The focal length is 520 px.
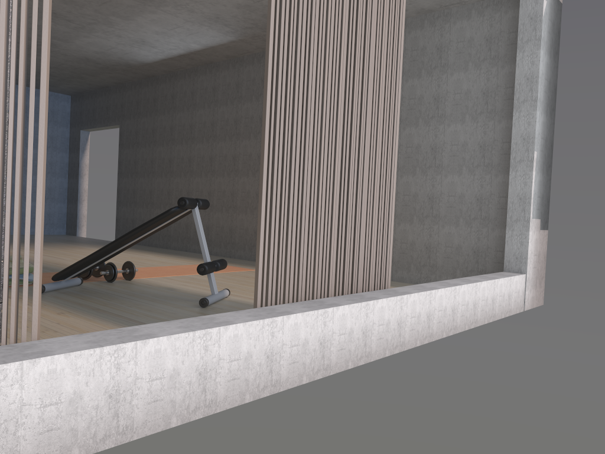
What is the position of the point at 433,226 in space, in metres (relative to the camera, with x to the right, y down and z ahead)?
(1.31, 0.00, 5.26)

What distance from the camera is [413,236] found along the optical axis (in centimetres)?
541

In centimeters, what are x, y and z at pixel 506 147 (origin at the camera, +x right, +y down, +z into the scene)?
(187, -73, 480)

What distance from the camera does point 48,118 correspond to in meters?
10.1

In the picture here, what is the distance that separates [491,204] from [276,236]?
3.15 metres

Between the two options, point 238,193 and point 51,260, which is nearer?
point 51,260

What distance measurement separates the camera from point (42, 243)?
1619 millimetres

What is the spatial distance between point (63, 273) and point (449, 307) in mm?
2727

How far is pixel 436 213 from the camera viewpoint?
5.24 metres

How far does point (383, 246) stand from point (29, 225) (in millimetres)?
1977

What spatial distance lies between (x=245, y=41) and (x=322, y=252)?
184 inches

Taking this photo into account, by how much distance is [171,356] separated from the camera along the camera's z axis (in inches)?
67.6

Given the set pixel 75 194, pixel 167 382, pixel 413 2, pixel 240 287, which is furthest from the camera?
pixel 75 194

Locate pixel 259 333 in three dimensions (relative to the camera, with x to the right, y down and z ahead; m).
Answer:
(-0.17, 0.41, 2.02)

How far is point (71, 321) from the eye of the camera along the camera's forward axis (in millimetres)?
2980

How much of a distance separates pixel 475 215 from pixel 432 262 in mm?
647

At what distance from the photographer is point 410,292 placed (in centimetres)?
295

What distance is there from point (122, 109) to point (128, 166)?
104 cm

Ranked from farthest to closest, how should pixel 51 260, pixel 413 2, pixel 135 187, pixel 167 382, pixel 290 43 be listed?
pixel 135 187, pixel 51 260, pixel 413 2, pixel 290 43, pixel 167 382

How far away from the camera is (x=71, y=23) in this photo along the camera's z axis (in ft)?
20.2

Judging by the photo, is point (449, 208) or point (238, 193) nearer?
point (449, 208)

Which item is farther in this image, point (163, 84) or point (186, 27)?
point (163, 84)

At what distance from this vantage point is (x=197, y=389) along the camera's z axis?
1807 millimetres
